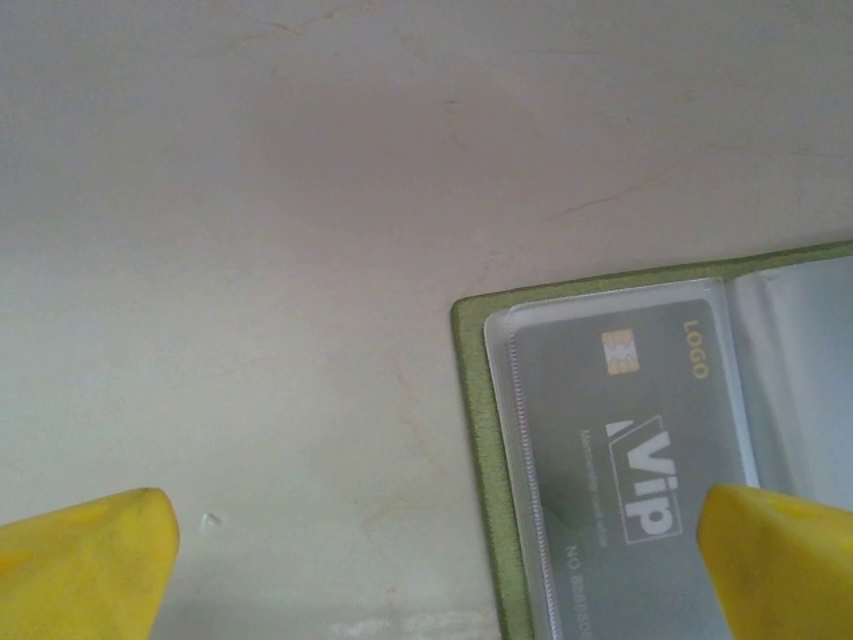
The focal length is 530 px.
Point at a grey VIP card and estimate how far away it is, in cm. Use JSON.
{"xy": [623, 390], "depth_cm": 13.6}
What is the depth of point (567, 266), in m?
0.147
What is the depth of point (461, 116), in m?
0.149
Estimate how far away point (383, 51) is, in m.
0.149
